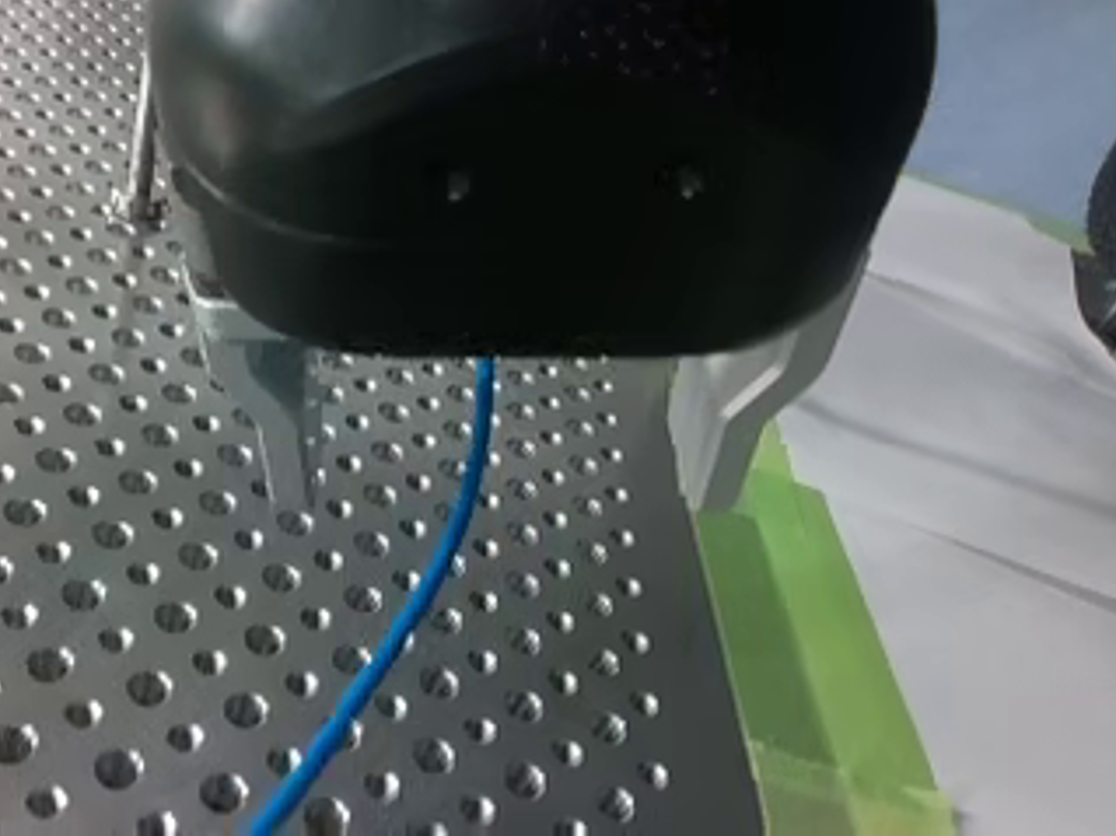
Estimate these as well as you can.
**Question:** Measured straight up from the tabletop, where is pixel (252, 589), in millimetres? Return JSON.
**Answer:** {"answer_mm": 0}

